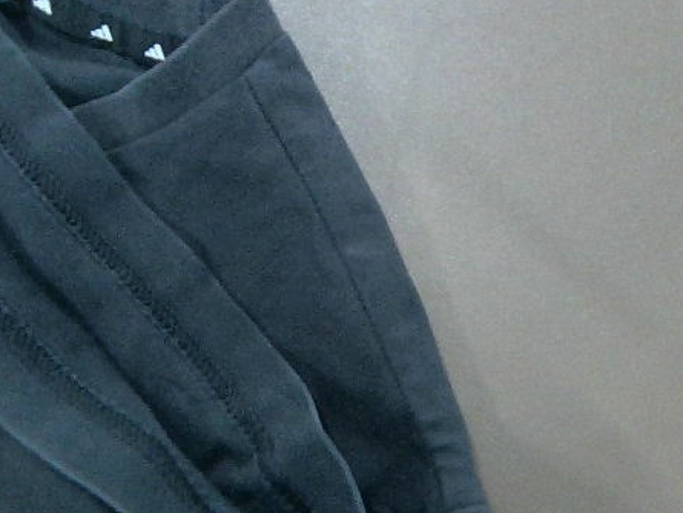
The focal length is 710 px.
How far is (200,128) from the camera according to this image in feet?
0.632

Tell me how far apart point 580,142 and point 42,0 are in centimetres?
16.0

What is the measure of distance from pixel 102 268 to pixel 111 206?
0.017m

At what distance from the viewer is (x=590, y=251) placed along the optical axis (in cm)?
18.6

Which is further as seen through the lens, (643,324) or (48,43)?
(48,43)

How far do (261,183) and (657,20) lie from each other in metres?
0.113

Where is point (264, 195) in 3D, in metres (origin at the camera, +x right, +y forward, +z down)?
(-0.021, 0.191, -0.016)

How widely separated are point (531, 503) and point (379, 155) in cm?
9.8

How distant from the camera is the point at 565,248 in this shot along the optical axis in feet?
0.612

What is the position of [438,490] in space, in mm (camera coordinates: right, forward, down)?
(24, 175, 58)

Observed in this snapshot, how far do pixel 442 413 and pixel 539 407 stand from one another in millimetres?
25

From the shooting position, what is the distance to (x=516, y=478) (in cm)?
18.0

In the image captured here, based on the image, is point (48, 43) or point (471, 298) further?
point (48, 43)

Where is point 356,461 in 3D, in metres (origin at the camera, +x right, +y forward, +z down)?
(0.004, 0.179, 0.052)

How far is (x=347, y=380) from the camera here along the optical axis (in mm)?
183

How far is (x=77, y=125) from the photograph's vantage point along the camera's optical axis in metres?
0.195

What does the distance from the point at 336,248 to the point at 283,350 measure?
3.1 cm

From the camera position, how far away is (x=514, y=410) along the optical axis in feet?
0.599

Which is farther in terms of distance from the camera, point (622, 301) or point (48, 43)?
point (48, 43)

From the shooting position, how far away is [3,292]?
191 millimetres

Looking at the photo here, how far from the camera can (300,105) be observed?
0.624ft
